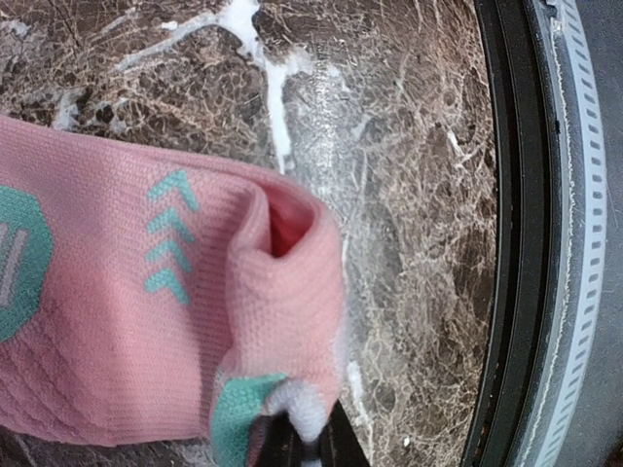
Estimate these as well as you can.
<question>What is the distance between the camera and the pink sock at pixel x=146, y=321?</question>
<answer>around 7.9 centimeters</answer>
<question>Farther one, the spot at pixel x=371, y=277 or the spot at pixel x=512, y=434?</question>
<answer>the spot at pixel x=512, y=434</answer>
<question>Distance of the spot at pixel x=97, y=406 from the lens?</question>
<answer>around 7.3 centimeters</answer>
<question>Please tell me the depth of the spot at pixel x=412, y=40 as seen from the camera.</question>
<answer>around 11.4 centimeters</answer>
